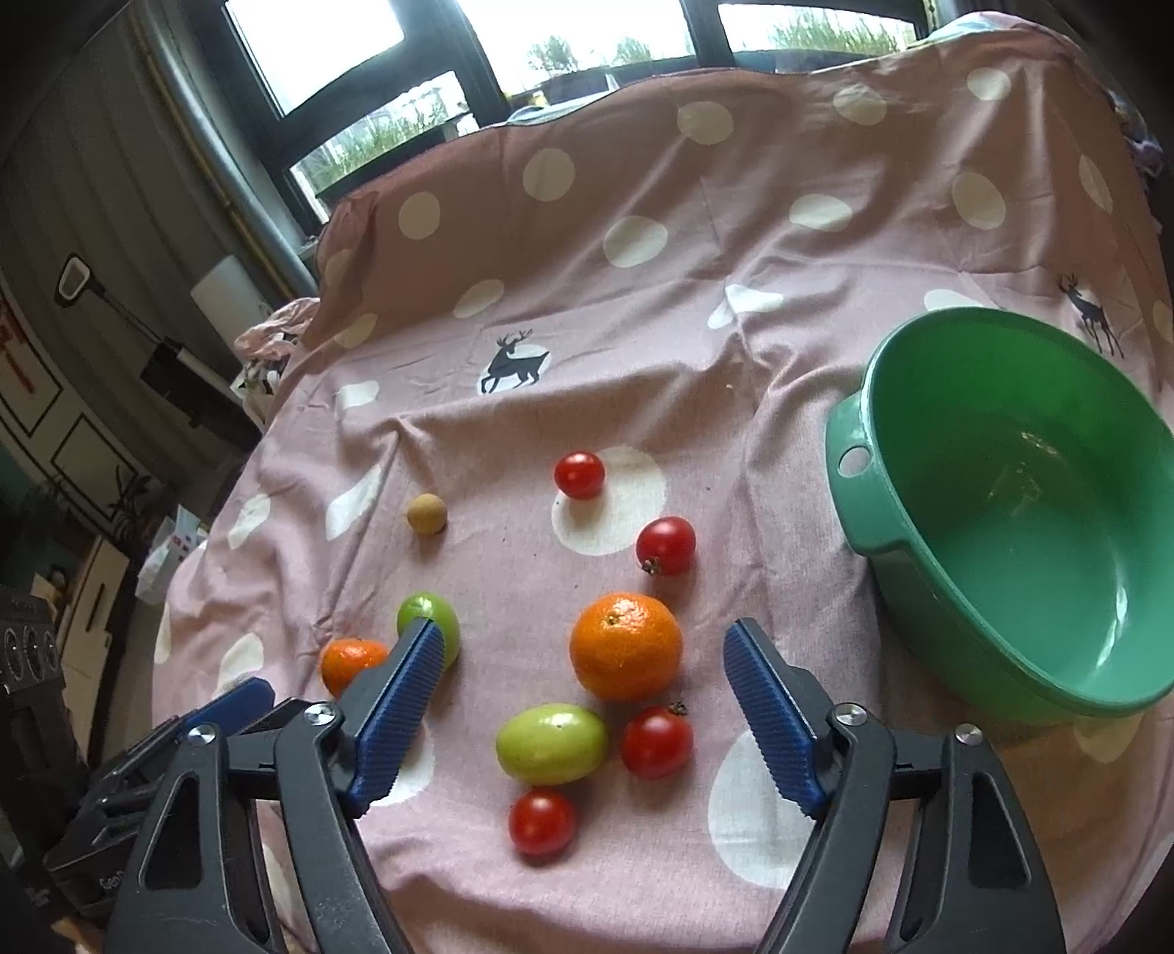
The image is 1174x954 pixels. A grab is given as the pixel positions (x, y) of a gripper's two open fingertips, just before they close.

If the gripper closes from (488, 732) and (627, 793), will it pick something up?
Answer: Yes

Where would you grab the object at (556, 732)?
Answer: [[501, 718], [618, 831]]

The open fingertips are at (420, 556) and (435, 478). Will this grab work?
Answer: Yes

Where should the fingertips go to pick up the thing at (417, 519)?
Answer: [[418, 545], [437, 487]]

